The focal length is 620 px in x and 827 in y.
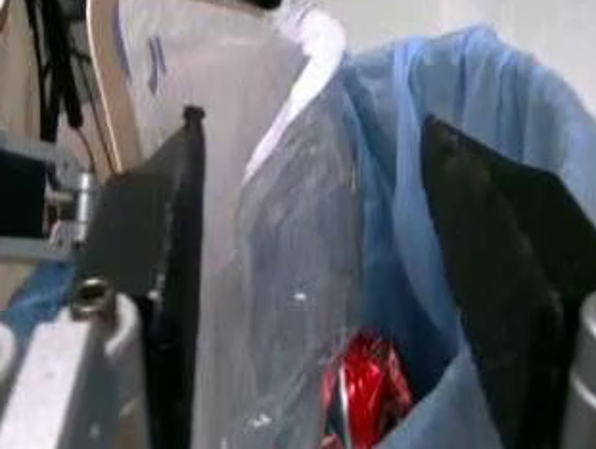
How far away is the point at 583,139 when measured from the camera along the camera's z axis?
18.5 centimetres

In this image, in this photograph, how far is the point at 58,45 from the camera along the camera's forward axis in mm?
1237

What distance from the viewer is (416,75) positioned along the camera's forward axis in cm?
24.6

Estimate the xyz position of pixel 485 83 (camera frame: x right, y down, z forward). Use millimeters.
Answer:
(65, -37, 221)

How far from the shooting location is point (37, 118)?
3.614ft

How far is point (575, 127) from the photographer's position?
0.19m

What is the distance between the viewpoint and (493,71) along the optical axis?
0.22 metres

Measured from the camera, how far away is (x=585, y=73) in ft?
1.47

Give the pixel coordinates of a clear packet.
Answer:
[298,254]

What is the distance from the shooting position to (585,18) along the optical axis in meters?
0.52

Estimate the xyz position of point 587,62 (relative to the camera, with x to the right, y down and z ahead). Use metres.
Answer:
(0.209, -0.089, 0.461)

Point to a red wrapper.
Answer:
[357, 390]
